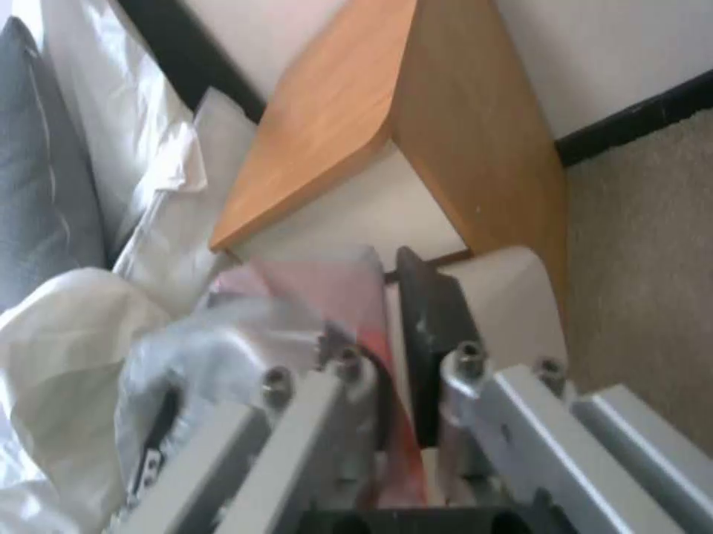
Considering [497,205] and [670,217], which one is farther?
[670,217]

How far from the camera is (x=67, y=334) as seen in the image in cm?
42.5

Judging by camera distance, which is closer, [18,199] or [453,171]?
[453,171]

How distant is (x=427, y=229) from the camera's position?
42.0 centimetres

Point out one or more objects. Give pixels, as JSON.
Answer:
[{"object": "cream-beige plastic trash can", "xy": [512, 297]}]

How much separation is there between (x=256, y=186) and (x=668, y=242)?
0.625 m

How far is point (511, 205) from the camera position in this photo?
0.490 m

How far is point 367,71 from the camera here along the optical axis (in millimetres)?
410

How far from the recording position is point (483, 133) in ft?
1.501

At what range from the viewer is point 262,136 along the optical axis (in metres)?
0.640

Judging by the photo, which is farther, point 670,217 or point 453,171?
point 670,217

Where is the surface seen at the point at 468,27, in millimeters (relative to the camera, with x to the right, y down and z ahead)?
(143, -234, 466)

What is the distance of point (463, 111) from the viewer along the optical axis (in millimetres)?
426

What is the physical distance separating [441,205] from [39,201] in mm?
646

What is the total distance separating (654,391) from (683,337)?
0.230ft

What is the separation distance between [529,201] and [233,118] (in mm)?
560

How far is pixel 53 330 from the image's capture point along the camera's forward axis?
418 millimetres

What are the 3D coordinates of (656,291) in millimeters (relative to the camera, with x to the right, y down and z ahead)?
(438, 27, 523)
